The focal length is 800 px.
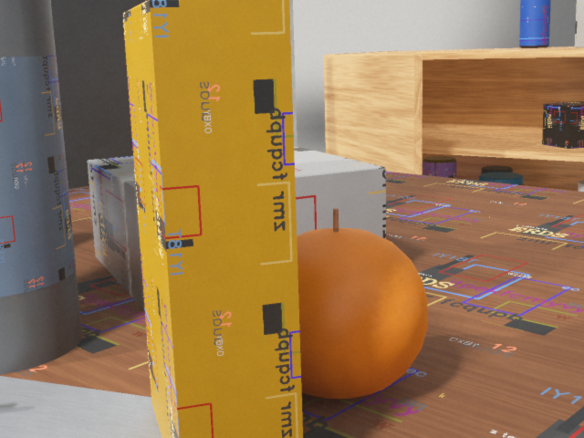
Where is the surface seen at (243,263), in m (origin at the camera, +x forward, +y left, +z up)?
(0.262, 0.016, -0.015)

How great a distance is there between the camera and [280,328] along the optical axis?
27.0 centimetres

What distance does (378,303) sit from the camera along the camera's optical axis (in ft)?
1.066

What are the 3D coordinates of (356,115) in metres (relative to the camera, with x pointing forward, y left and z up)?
(1.381, -0.112, 0.180)

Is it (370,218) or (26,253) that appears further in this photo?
(370,218)

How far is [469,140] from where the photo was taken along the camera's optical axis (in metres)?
1.473

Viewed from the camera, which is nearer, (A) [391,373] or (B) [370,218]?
(A) [391,373]

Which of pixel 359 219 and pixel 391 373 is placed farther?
pixel 359 219

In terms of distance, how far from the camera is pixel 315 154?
1.936 feet

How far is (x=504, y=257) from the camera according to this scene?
1.906ft

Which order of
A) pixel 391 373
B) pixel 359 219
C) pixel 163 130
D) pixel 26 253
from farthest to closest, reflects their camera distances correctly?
pixel 359 219 > pixel 26 253 > pixel 391 373 > pixel 163 130

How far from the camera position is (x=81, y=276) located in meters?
0.569

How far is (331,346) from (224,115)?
11.8cm

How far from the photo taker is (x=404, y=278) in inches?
13.29

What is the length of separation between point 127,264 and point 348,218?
0.480ft

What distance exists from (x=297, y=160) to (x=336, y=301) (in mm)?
254

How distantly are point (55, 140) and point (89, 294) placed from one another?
0.491 feet

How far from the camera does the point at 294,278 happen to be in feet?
0.880

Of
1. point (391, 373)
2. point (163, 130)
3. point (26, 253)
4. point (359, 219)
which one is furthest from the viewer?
point (359, 219)

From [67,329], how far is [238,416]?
18.2 cm

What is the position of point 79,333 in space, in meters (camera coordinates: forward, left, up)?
(0.440, 0.117, -0.063)

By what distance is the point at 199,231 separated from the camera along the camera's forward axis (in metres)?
0.255

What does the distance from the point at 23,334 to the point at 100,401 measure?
2.57 inches
